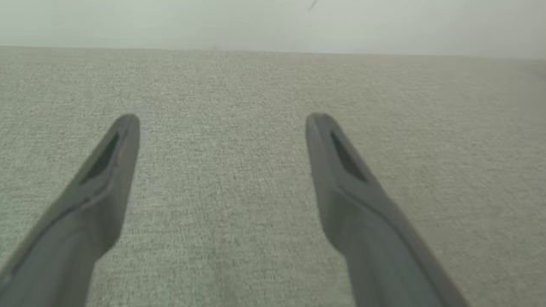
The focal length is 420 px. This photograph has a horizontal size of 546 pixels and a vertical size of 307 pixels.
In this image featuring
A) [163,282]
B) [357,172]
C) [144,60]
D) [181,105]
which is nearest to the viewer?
[357,172]

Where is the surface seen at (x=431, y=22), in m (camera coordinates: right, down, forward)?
(0.225, -0.187, 0.603)

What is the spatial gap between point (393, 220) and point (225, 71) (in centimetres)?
25.9

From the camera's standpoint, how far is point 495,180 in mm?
256

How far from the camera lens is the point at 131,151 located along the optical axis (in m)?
0.10

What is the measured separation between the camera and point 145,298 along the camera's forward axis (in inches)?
6.09

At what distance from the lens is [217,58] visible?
344mm

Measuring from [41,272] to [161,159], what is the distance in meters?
0.15

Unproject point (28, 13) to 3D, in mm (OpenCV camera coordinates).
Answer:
(-279, -160, 427)

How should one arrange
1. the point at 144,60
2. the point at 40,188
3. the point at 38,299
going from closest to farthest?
the point at 38,299
the point at 40,188
the point at 144,60

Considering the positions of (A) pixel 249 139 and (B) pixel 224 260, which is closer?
(B) pixel 224 260

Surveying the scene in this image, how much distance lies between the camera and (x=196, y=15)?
49.4 cm

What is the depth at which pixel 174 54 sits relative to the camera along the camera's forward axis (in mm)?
343

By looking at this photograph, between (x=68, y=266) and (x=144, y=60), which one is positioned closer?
(x=68, y=266)

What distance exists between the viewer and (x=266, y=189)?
8.33 inches

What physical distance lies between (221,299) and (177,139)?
10.0 centimetres

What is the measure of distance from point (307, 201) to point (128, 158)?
130 millimetres

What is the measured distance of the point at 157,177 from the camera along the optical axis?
0.20 meters

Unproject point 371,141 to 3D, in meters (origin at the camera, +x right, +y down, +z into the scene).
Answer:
(0.060, -0.008, 0.265)

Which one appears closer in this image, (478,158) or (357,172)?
(357,172)

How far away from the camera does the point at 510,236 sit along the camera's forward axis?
0.22m

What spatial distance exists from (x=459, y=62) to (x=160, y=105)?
0.32 metres

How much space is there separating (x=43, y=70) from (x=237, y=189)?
179mm
